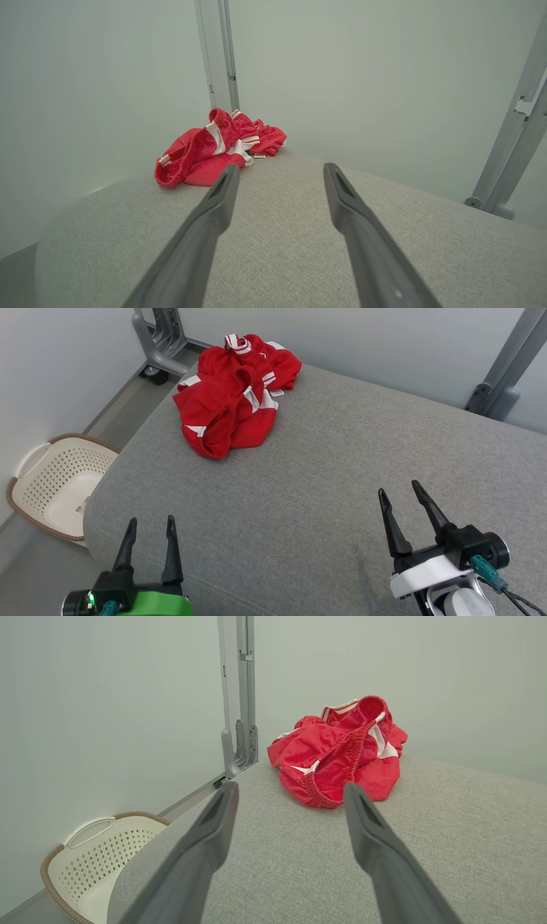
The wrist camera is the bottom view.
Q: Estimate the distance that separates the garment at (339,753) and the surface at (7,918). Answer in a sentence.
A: The actual distance between the garment at (339,753) and the surface at (7,918) is close to 28.1 inches.
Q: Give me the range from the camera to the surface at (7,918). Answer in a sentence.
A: Measured from the camera, the surface at (7,918) is 19.7 inches away.
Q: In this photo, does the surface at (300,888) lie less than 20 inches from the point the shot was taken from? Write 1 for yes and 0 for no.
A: 1
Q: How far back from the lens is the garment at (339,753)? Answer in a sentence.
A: Relative to the camera, the garment at (339,753) sits at a depth of 14.3 inches.
